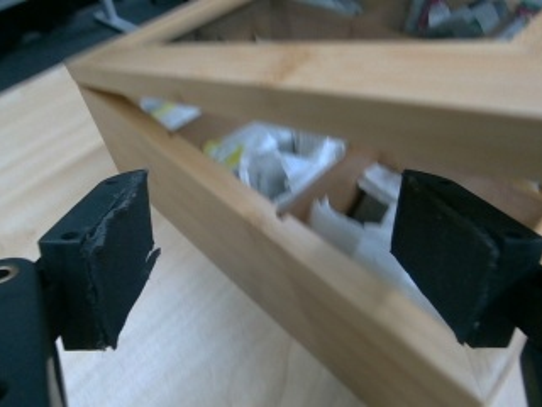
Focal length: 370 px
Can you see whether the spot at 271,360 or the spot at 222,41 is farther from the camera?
Out of the spot at 271,360 and the spot at 222,41, the one further from the camera is the spot at 222,41.
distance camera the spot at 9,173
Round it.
The spot at 9,173 sits 0.26 meters from the camera.
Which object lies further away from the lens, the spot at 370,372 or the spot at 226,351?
Comparing the spot at 226,351 and the spot at 370,372, the more distant object is the spot at 226,351.
